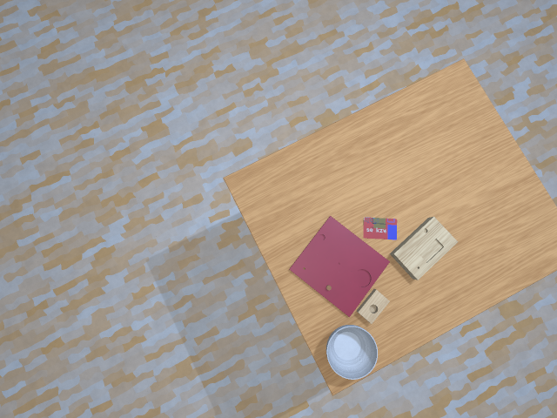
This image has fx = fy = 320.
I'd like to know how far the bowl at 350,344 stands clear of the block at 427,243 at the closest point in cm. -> approx. 17.5 cm
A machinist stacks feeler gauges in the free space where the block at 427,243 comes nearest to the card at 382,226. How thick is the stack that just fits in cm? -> approx. 1.4 cm
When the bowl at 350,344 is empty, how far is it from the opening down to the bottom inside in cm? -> approx. 5.1 cm
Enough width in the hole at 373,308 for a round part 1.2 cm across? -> yes
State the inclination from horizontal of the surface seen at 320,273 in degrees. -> approx. 0 degrees
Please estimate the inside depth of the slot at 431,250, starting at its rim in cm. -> approx. 0.6 cm
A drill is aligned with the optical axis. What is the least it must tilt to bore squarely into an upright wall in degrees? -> approx. 83 degrees
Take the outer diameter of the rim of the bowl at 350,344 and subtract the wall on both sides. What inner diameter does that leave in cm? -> approx. 11.2 cm
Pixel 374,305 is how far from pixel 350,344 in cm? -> approx. 11.2 cm
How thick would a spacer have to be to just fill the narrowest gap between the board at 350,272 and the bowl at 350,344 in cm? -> approx. 2.2 cm
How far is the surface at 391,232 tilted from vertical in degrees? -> approx. 90 degrees
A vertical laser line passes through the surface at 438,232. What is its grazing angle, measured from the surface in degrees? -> approx. 90 degrees
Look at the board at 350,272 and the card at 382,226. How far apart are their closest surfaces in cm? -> approx. 0.9 cm
